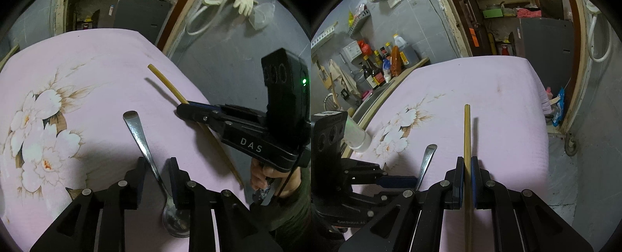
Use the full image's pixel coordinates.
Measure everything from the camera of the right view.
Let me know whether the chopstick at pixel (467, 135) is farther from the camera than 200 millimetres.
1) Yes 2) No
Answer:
2)
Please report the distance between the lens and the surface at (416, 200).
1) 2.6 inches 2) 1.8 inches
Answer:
1)
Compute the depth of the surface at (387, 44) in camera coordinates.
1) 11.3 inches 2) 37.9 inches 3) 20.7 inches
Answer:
3)
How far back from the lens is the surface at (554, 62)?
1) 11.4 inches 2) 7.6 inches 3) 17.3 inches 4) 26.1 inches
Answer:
4)
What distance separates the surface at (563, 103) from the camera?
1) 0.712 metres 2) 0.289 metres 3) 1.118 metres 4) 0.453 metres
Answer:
1)
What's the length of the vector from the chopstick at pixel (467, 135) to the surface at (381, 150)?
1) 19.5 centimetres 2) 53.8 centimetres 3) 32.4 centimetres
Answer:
1)
